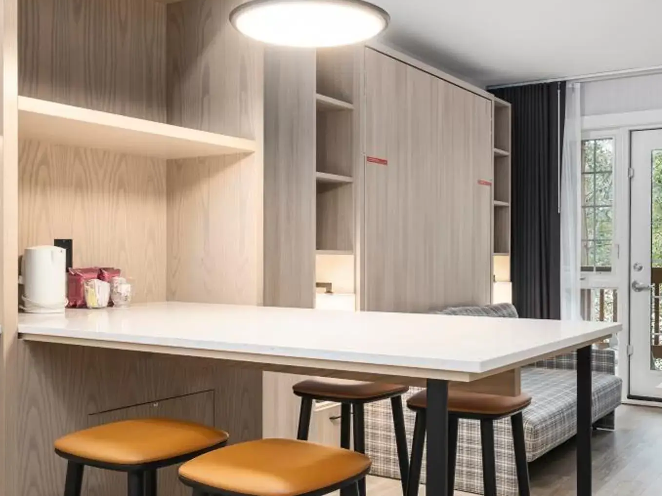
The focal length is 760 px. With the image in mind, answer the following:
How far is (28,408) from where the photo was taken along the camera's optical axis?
6.69 feet

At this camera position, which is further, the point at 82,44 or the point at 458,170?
the point at 458,170

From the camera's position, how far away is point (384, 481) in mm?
3743

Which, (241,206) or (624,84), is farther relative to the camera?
(624,84)

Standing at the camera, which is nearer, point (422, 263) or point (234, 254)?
point (234, 254)

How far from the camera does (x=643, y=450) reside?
4214mm

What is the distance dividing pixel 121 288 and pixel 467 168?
315 cm

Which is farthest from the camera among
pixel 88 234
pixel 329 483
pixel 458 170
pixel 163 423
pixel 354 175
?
pixel 458 170

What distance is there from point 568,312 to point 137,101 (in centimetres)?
399

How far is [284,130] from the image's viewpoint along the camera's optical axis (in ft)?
11.8

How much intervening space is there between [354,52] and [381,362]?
296 centimetres

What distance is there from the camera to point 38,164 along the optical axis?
97.5 inches

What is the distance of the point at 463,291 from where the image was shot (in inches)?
200

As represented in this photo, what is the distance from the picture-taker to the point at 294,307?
10.9 ft

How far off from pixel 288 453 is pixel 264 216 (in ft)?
5.91

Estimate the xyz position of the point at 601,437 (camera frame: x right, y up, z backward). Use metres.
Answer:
(1.65, -1.16, -4.53)

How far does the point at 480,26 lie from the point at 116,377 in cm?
321

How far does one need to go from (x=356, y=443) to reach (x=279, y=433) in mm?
1006

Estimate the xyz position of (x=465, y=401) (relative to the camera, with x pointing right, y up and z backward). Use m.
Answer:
(0.39, -0.45, -2.19)

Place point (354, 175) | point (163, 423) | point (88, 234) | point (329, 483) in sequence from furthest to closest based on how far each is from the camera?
1. point (354, 175)
2. point (88, 234)
3. point (163, 423)
4. point (329, 483)

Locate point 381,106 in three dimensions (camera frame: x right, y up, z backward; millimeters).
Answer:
(286, 776, -4218)

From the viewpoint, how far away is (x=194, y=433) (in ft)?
5.93

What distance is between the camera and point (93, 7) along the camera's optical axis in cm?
270
